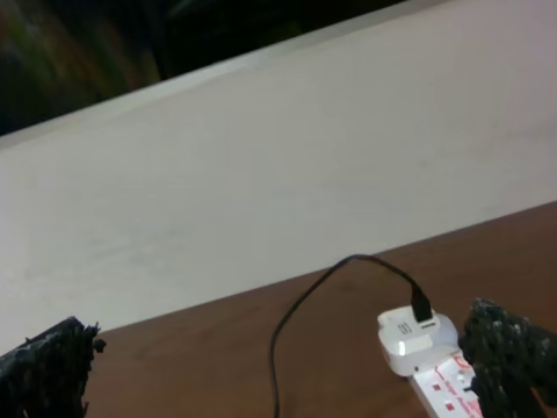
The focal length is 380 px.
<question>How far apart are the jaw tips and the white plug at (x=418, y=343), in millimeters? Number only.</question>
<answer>292</answer>
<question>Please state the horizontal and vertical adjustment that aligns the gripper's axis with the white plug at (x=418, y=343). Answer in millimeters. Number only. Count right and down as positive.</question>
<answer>(138, 179)</answer>
